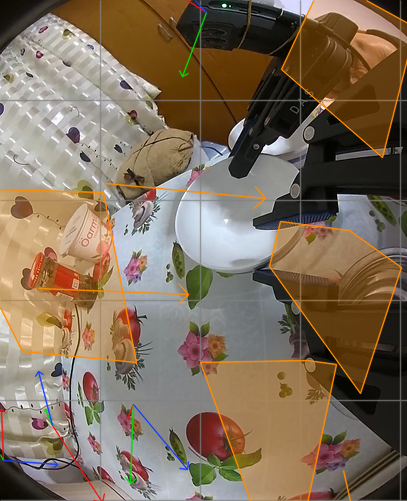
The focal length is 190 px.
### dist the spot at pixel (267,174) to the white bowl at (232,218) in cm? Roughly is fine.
5 cm or so.

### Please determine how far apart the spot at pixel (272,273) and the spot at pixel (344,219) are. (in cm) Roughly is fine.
Looks like 13 cm.

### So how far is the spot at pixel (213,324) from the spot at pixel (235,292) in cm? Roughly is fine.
roughly 4 cm

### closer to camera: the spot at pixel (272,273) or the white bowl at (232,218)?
The spot at pixel (272,273), it seems.

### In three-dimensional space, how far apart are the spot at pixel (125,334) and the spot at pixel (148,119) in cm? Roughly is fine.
roughly 81 cm

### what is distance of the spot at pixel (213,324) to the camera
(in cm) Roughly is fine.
Estimated at 19 cm.

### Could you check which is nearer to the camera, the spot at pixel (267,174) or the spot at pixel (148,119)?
The spot at pixel (267,174) is closer to the camera.

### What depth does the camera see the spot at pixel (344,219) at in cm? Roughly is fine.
16 cm, roughly.

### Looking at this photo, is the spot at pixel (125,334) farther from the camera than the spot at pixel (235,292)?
Yes

